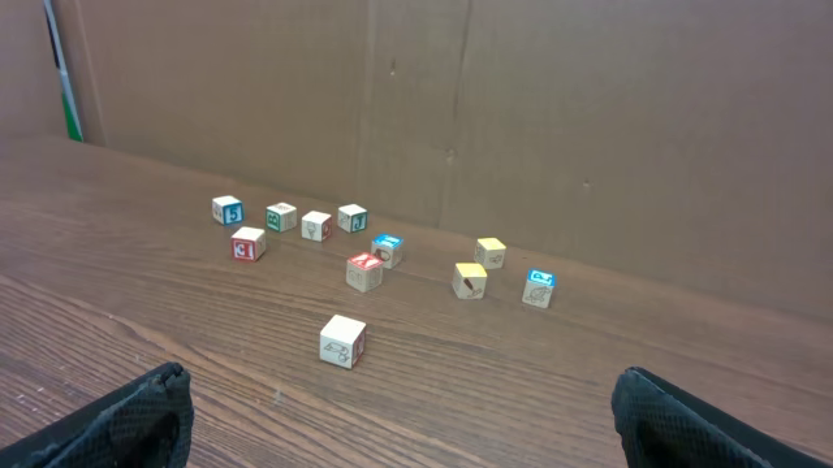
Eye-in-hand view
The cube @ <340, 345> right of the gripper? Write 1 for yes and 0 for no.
0
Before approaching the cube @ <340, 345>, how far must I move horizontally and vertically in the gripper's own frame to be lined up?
0.062 m left / 0.162 m down
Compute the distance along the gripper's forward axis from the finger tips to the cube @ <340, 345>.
0.211 m
